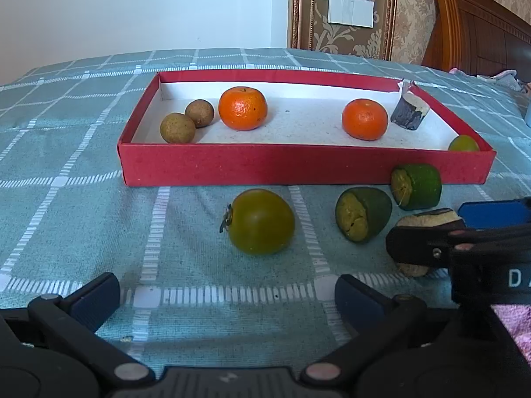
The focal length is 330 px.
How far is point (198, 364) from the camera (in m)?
0.12
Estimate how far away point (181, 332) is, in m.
0.14
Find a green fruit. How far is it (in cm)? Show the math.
Pixel: (259, 220)
Endpoints: (234, 198), (284, 247)
Span in the image = sqrt((284 - 234)**2 + (247 - 198)**2) = 70 px
Real span ~ 3.6 cm
Distance from the camera = focal length * real span / span in the image = 330 * 3.6 / 70 = 17.0 cm
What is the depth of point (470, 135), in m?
0.26
